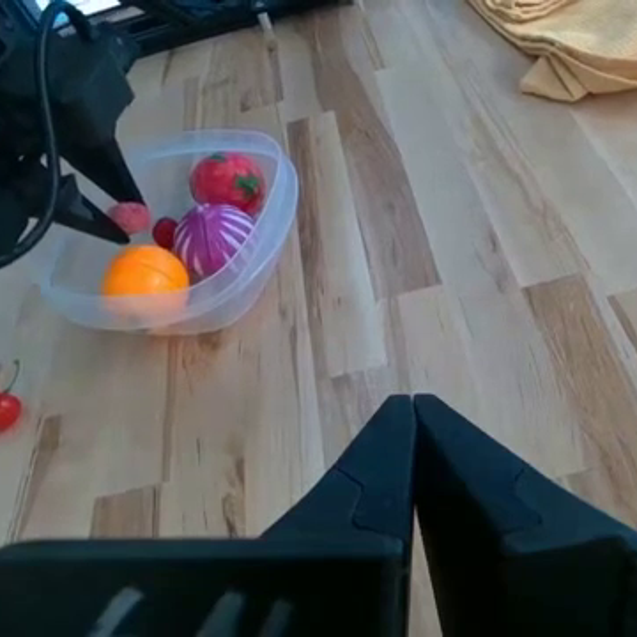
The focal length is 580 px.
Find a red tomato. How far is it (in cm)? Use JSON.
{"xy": [229, 183], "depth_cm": 39.2}
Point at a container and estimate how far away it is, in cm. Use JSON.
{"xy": [71, 257], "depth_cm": 42.3}
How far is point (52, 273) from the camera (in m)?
0.39
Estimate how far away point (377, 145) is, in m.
0.46
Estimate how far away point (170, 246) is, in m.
0.41
